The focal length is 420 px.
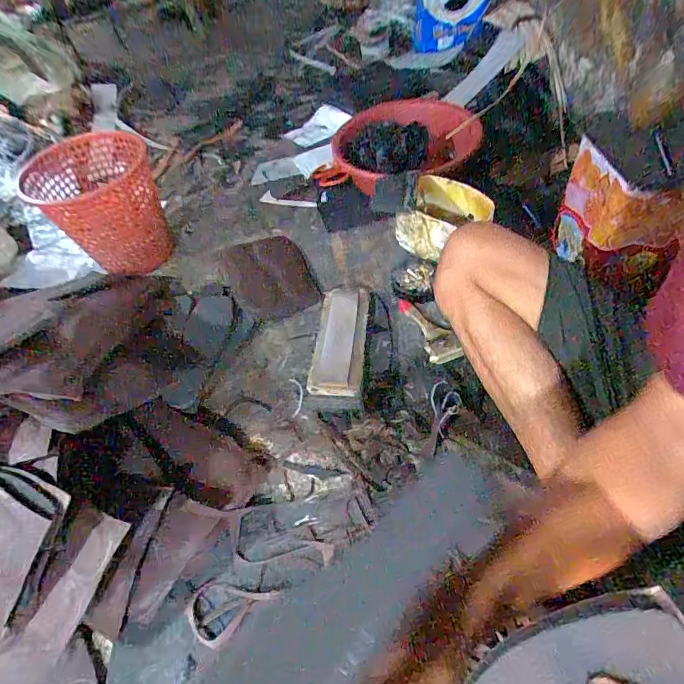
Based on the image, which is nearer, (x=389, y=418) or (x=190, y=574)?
(x=190, y=574)

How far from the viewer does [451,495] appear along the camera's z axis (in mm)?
589

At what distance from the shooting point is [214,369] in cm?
77.0

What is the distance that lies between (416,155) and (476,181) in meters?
0.239

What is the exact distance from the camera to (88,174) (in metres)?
0.986

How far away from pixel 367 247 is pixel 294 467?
0.498 metres

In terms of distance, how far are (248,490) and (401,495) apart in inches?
8.85

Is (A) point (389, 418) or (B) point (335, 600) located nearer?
(B) point (335, 600)

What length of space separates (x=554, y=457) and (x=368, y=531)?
264 mm

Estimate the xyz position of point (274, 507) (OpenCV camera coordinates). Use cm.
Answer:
(-9.8, 24.2, 61.6)

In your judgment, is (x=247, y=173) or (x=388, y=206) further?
(x=247, y=173)

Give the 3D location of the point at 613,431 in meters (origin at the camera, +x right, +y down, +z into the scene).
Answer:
(0.219, 0.072, 0.341)

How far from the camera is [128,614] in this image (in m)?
0.546

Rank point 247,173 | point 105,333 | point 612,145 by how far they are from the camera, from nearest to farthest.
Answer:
point 612,145 → point 105,333 → point 247,173

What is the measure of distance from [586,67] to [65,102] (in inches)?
65.15

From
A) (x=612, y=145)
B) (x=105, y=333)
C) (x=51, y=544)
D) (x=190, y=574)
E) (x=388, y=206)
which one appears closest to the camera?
(x=51, y=544)

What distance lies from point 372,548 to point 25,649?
0.462 meters

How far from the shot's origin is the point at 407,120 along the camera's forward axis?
1.049m

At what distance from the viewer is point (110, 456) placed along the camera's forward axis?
590mm

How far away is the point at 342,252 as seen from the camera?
0.909 metres

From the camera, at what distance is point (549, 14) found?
3.331 ft

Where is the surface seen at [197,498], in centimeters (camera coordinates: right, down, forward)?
(-20.5, 22.2, 60.0)

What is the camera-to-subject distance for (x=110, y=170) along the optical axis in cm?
101.5
